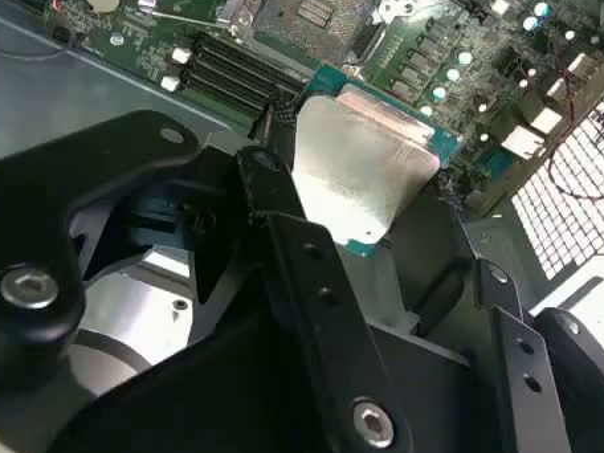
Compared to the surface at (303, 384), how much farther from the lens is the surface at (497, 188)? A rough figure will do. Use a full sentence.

Measured from the camera, the surface at (497, 188) sits behind the surface at (303, 384) by 0.28 m.

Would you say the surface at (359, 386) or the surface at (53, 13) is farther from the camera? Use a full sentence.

Of the surface at (359, 386) and the surface at (53, 13), the one sitting further away is the surface at (53, 13).

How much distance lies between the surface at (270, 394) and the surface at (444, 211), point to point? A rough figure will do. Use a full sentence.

As the crow flies, the surface at (270, 394) to the surface at (444, 211) is 0.08 m.

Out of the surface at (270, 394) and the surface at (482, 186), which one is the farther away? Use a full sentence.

Comparing the surface at (482, 186) and the surface at (270, 394), the more distant object is the surface at (482, 186).

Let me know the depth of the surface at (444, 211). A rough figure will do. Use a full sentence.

The distance between the lens and the surface at (444, 211) is 0.14 m.

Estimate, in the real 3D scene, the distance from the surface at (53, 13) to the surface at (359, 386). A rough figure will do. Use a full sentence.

The real-world distance between the surface at (53, 13) and the surface at (359, 386) is approximately 0.32 m.

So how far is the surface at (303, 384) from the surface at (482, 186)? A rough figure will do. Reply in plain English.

Straight-line distance, the surface at (303, 384) to the surface at (482, 186): 0.33 m.

